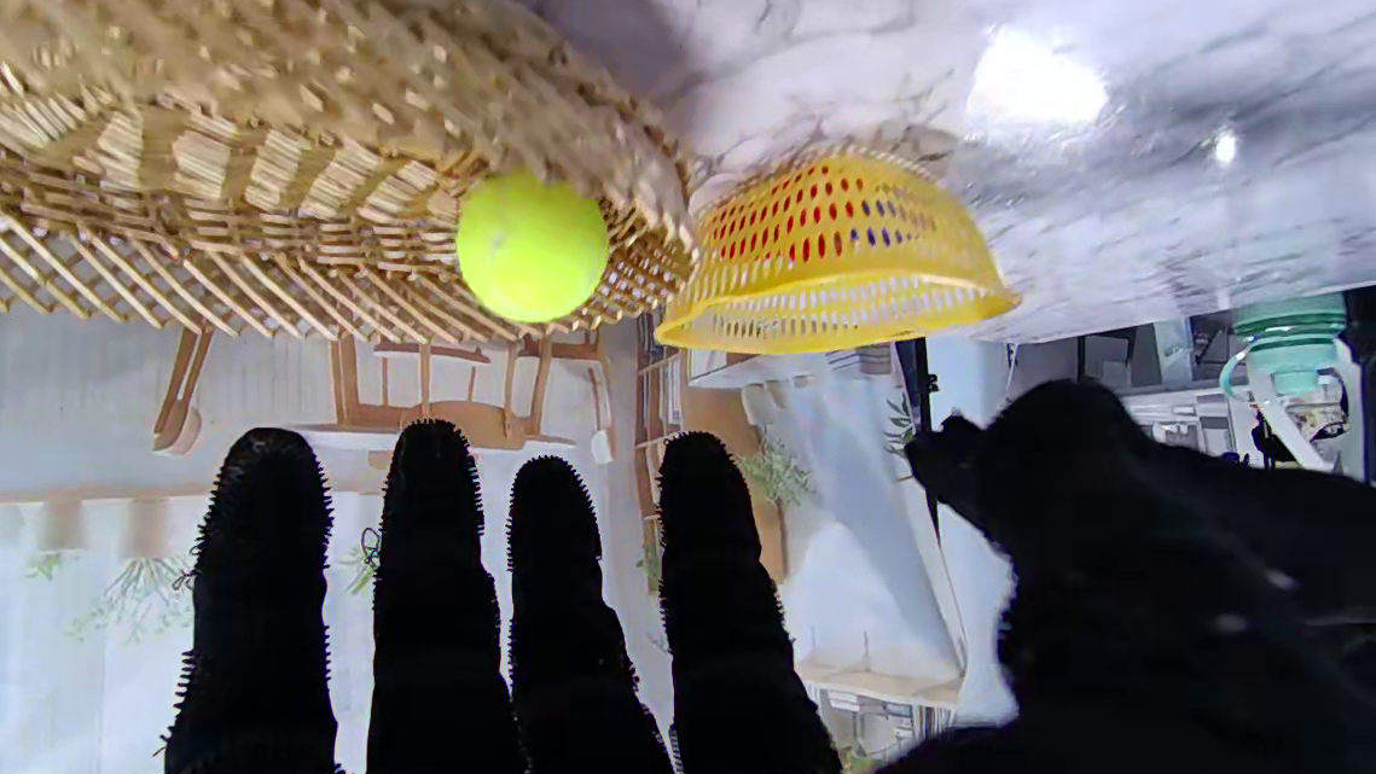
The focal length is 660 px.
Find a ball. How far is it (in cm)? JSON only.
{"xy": [530, 227], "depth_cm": 25.8}
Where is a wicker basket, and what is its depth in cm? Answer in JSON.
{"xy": [170, 137], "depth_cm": 25.2}
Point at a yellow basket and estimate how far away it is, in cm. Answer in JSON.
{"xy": [847, 263], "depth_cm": 28.0}
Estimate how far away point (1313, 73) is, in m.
0.260
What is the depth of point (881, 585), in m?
1.125
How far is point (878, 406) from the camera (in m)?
1.279
